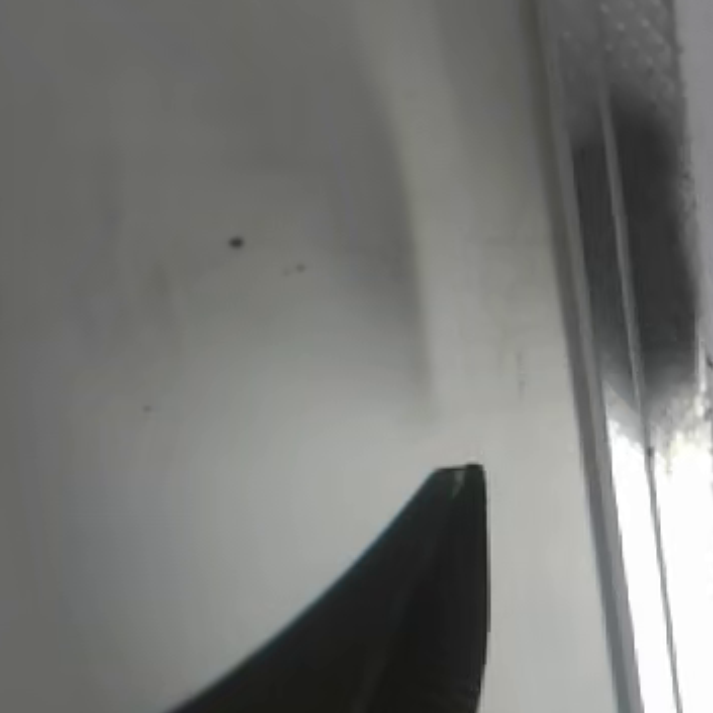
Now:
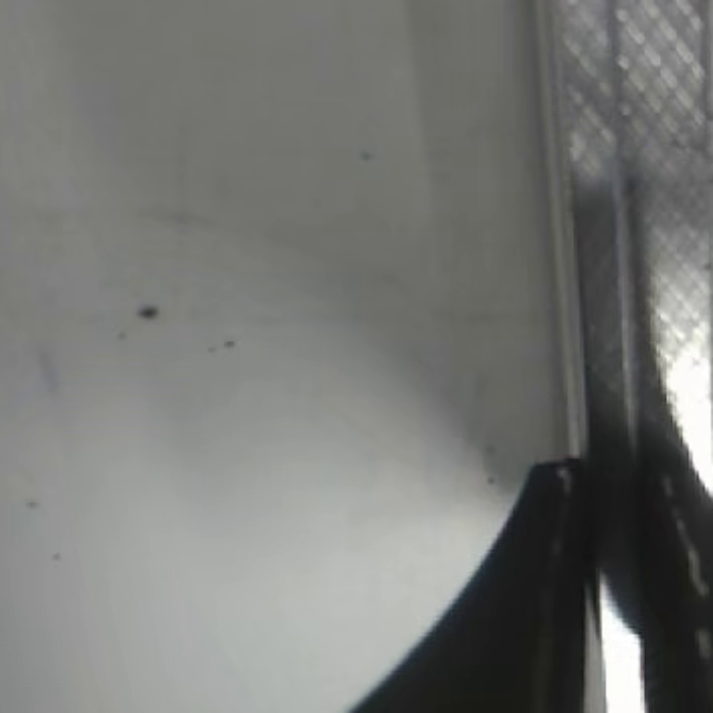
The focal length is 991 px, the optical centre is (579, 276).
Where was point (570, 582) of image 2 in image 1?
on the gripper
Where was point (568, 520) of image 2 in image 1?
on the gripper
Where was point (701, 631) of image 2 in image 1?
on the gripper
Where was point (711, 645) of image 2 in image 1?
on the gripper
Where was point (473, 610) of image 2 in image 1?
on the gripper
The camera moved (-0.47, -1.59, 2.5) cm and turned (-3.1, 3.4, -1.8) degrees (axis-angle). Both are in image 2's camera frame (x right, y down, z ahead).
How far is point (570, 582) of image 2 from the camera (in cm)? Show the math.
Same point in image 1: it moves with the camera, so can't triangulate
Estimated depth ≈ 9.1 cm
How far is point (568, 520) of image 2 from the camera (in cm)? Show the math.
Same point in image 1: it moves with the camera, so can't triangulate
Estimated depth ≈ 10.1 cm
